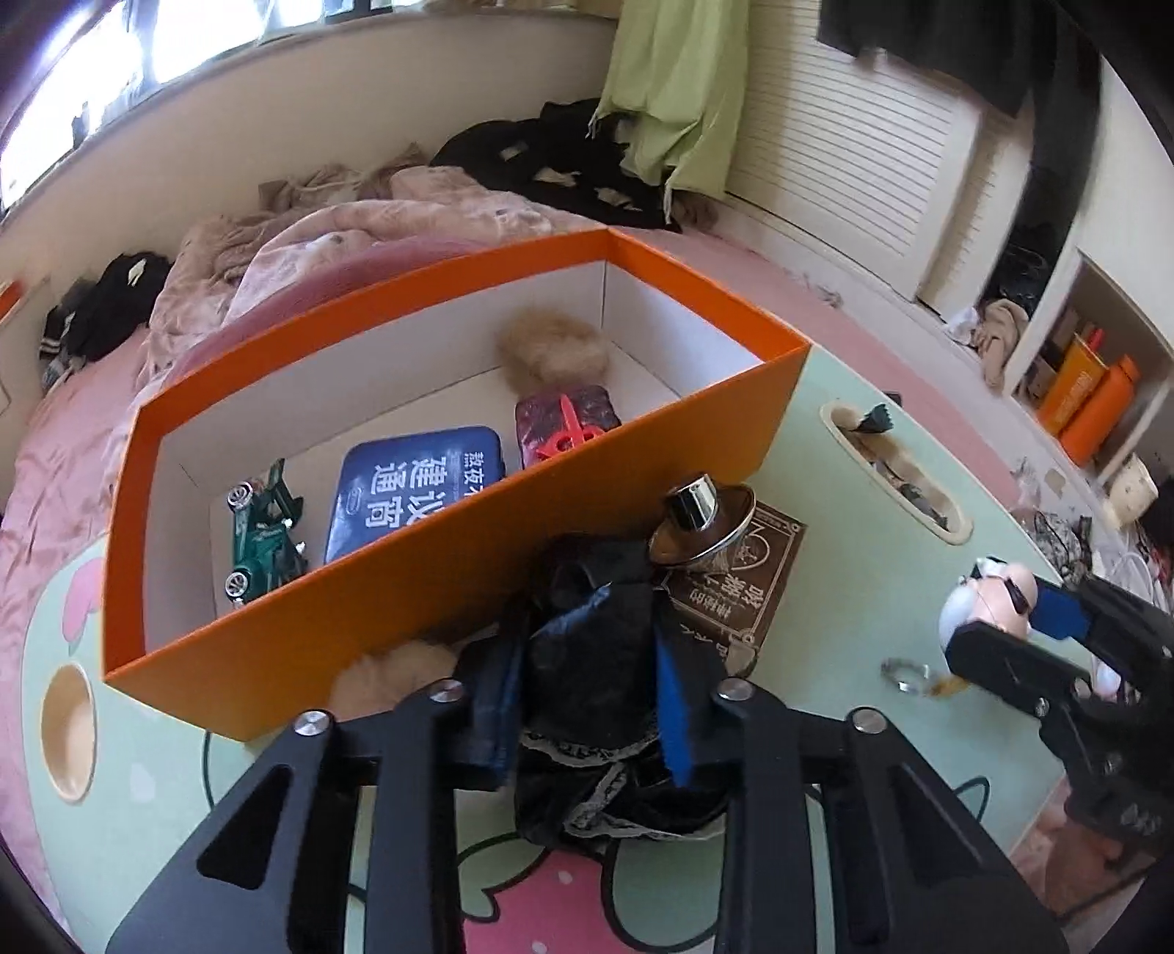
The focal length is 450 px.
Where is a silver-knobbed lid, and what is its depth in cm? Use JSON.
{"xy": [705, 522], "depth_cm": 12.4}
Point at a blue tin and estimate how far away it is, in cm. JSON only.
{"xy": [419, 478], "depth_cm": 14.7}
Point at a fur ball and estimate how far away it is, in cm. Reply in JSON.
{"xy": [555, 342], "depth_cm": 19.2}
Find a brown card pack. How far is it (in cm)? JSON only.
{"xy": [742, 580], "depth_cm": 13.3}
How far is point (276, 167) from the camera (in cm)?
71.9
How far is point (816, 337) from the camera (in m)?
0.651
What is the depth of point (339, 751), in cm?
6.1
